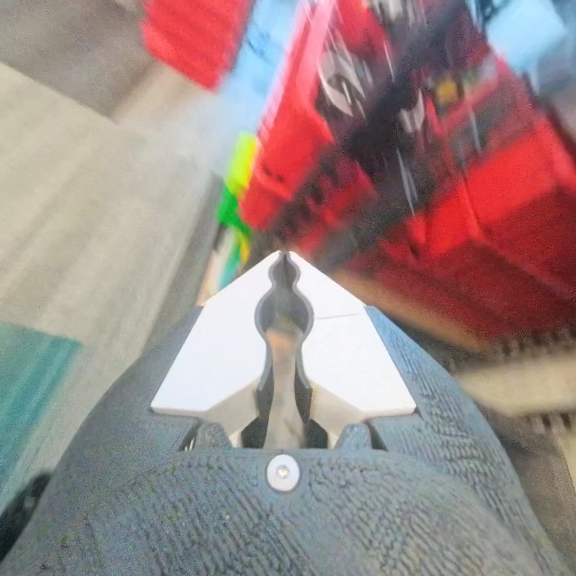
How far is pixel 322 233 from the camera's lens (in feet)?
1.26

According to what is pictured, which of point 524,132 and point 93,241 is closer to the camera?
point 524,132

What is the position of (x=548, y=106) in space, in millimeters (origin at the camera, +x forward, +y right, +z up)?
(426, 403, 282)

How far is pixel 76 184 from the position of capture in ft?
3.28

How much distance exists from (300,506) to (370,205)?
35.0 cm

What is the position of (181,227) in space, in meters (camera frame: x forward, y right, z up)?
(1.148, -0.441, 0.256)

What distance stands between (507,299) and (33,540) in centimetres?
63.4

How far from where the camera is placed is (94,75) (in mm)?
1236

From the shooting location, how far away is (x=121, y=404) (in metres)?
0.07

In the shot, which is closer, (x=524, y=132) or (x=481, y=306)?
(x=524, y=132)

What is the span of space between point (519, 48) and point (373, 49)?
0.74 m

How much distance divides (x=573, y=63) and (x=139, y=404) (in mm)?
1112

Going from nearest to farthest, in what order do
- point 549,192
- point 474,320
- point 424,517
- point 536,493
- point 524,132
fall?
point 424,517
point 549,192
point 524,132
point 536,493
point 474,320

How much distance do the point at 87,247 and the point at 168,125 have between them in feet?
2.57

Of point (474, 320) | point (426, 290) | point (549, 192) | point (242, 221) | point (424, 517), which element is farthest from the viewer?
point (242, 221)

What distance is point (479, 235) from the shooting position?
369mm

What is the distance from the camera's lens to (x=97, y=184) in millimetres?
1040

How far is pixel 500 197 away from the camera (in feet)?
1.17

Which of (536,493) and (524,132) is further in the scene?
(536,493)

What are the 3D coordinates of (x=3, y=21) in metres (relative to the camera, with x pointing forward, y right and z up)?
(1.115, -1.185, 1.113)

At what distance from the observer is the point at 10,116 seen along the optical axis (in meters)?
0.98

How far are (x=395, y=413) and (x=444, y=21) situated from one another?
263 mm

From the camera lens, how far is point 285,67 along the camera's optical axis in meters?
0.49
